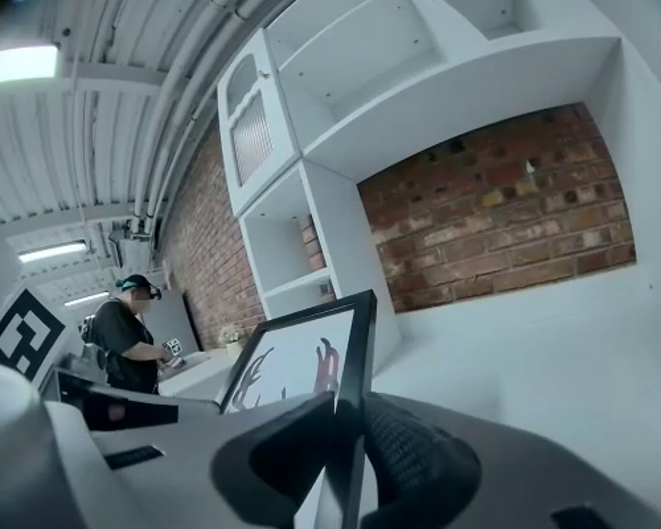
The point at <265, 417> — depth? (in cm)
6.6 cm
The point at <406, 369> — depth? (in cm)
36.4 cm
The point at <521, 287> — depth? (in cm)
40.5 cm
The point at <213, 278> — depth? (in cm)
150.3 cm
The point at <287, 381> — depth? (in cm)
12.9 cm
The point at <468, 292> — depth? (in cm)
49.7 cm
